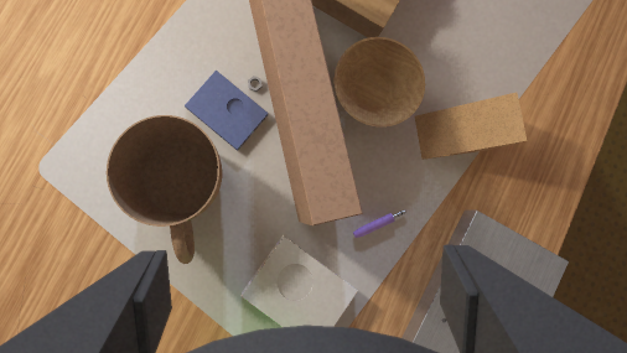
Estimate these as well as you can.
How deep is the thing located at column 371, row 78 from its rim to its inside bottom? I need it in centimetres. 3.7
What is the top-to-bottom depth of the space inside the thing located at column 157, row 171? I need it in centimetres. 9.6
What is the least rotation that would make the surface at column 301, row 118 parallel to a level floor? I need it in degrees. 0
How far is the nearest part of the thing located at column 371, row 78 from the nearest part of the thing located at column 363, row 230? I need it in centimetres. 8.5
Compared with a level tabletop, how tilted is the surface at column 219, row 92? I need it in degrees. 0
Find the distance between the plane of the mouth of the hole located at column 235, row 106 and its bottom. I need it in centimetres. 0.3
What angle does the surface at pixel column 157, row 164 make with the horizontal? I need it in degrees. 0
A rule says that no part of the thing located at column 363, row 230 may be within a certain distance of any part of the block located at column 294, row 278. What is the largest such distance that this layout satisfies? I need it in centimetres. 3.7
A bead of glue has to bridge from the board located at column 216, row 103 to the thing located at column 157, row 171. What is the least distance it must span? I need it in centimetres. 1.6
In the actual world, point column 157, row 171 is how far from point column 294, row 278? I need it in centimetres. 15.8
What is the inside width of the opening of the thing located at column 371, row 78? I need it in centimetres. 8.0
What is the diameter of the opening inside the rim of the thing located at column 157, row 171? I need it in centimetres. 8.2
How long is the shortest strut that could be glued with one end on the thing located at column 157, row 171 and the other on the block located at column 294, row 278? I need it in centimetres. 5.5
